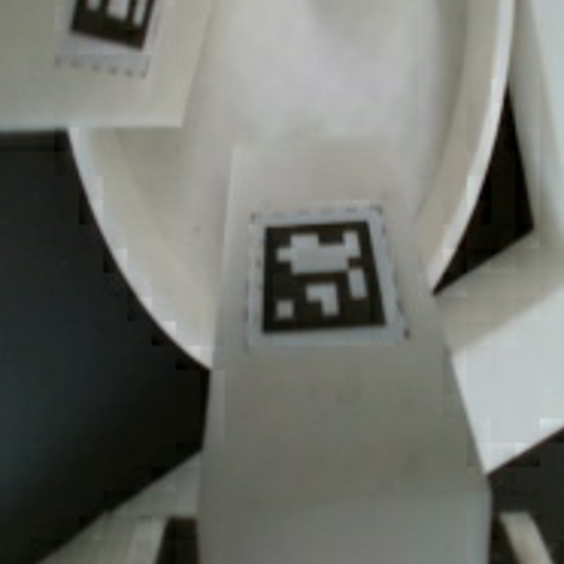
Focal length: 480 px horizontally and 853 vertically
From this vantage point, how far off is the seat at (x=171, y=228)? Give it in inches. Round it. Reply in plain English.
About 5 in.
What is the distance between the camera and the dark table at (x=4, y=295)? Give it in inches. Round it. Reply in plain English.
It's roughly 7 in from the lens.
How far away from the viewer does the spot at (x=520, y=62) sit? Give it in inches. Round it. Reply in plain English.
Depth: 5 in.
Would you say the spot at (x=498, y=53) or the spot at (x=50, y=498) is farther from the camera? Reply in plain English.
The spot at (x=50, y=498) is the more distant one.
